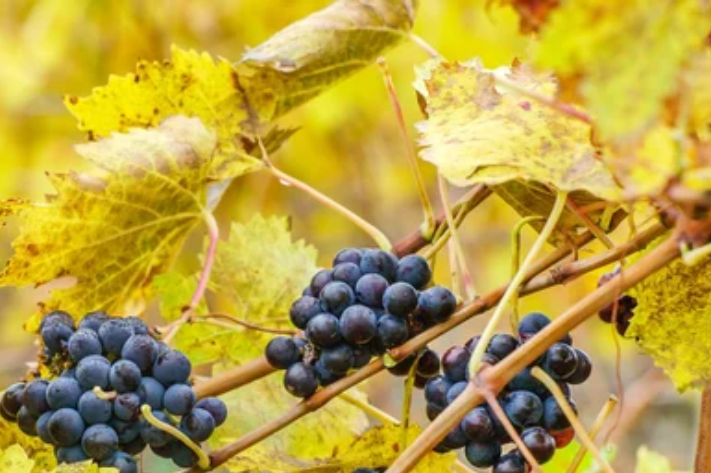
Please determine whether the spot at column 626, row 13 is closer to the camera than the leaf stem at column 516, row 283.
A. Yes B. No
A. Yes
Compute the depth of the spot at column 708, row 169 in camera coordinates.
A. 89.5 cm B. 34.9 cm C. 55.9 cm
C. 55.9 cm
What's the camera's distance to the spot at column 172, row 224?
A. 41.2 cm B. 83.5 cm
B. 83.5 cm
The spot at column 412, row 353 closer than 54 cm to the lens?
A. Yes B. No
B. No
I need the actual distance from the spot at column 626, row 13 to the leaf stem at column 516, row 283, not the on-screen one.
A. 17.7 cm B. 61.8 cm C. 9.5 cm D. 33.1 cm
A. 17.7 cm
